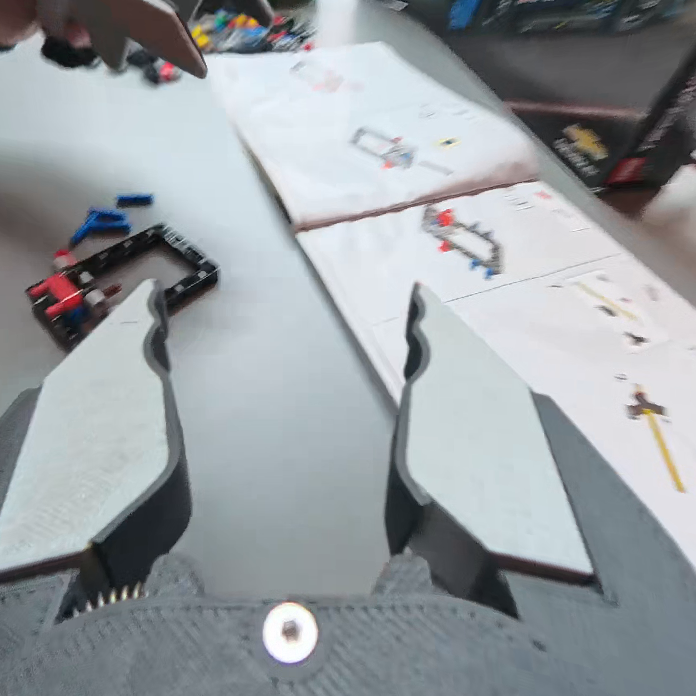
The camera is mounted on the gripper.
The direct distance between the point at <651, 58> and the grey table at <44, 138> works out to 0.417 m.
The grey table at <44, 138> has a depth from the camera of 0.302 m.
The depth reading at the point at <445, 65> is 0.457 m.
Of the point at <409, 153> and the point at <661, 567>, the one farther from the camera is the point at <409, 153>.
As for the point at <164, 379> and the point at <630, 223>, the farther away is the point at <630, 223>.
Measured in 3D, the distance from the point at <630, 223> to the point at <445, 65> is 0.253 m.
